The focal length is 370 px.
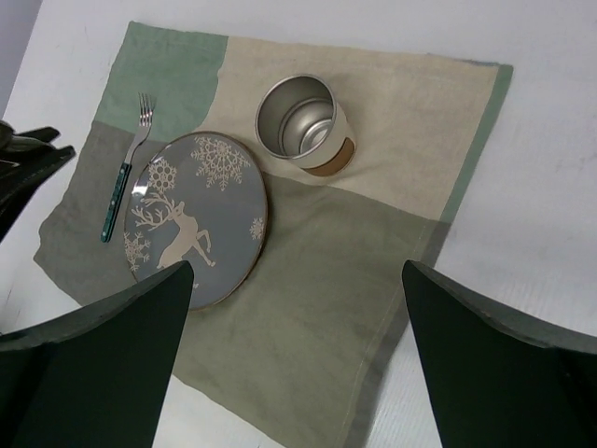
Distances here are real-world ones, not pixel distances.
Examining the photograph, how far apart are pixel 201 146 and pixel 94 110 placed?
257mm

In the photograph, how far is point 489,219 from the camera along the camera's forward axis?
31.2cm

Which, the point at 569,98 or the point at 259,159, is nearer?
the point at 569,98

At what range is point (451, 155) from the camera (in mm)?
329

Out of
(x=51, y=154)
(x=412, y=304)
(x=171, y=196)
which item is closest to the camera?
(x=412, y=304)

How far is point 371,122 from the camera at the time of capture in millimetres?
364

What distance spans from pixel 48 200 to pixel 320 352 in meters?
0.519

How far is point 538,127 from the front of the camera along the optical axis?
0.306 m

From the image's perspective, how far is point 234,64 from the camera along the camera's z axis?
44.5 centimetres

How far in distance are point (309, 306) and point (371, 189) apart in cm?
13.1

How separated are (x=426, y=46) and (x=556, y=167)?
16.7 centimetres

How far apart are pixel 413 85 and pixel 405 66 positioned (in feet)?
0.067

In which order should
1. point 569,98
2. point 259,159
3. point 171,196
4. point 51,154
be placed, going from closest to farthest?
point 51,154
point 569,98
point 259,159
point 171,196

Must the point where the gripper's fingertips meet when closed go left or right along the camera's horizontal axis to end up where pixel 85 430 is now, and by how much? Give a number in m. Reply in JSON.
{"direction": "left", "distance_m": 0.045}

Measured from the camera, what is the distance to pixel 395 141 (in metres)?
0.351

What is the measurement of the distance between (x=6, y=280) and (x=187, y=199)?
1.344 feet

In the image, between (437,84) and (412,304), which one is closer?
(412,304)

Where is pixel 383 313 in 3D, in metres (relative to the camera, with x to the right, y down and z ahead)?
(0.077, 0.078, 0.333)

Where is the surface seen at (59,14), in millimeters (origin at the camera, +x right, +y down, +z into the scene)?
(-441, -392, 661)

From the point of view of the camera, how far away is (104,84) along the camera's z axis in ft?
1.872

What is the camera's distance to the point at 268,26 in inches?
17.59

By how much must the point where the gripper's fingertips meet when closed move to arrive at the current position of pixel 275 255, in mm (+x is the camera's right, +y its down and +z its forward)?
(-24, 11, 235)

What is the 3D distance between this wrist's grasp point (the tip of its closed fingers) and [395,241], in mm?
210

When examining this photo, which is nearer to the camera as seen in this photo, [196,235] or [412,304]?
[412,304]

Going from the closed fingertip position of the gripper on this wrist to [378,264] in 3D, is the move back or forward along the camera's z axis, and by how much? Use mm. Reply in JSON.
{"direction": "forward", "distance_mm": 192}

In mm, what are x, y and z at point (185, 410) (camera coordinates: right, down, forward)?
(-132, 209, 416)

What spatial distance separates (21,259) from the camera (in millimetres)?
599
